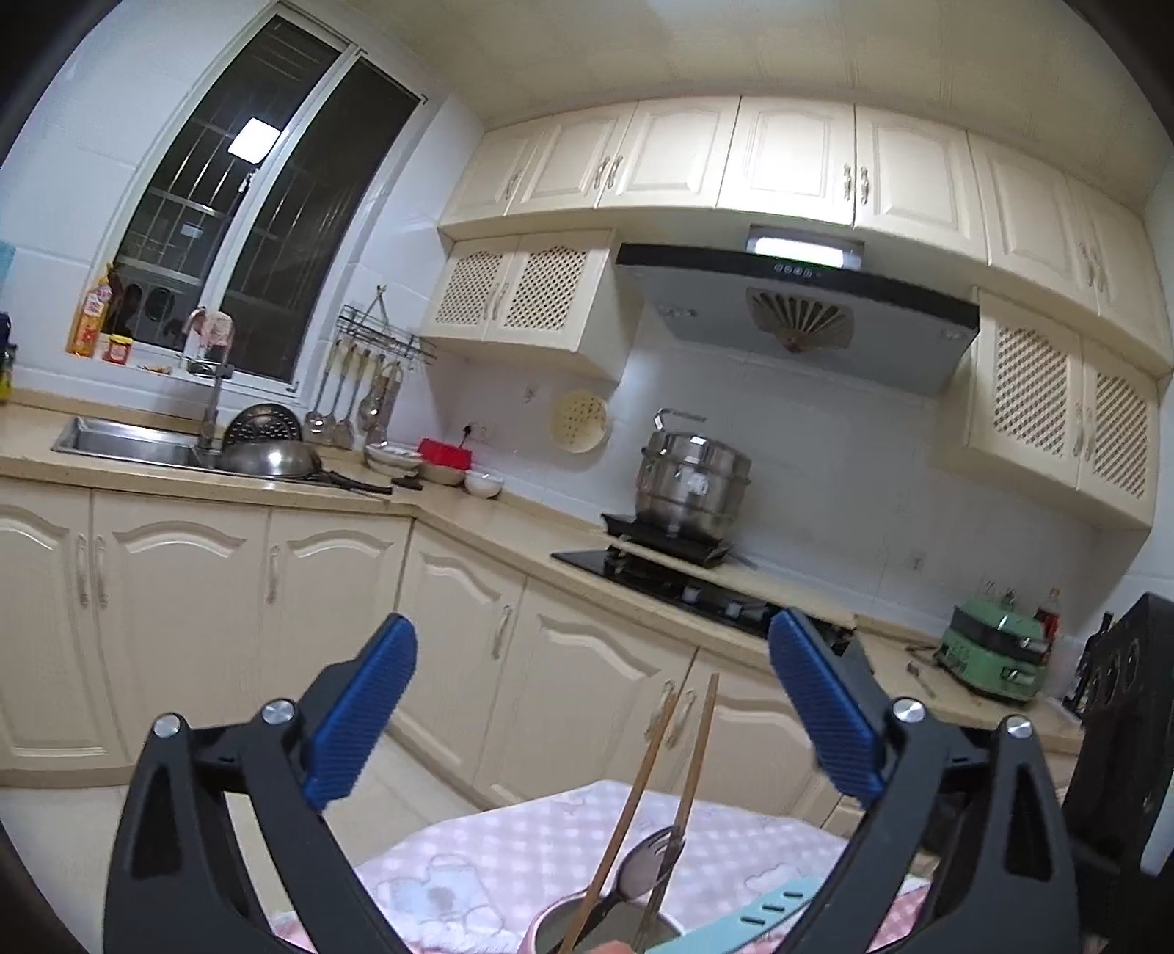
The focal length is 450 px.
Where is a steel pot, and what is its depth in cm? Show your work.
Location: (690, 481)
Opposite edges: (642, 459), (743, 496)
Span in the image = √((743 − 642)² + (496 − 459)²) = 108 px
Real span ≈ 27.2 cm
Distance from the camera = focal length × real span / span in the image = 450 × 27.2 / 108 = 113.3 cm
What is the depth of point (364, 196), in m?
1.258
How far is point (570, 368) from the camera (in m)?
1.525
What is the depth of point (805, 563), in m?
1.238
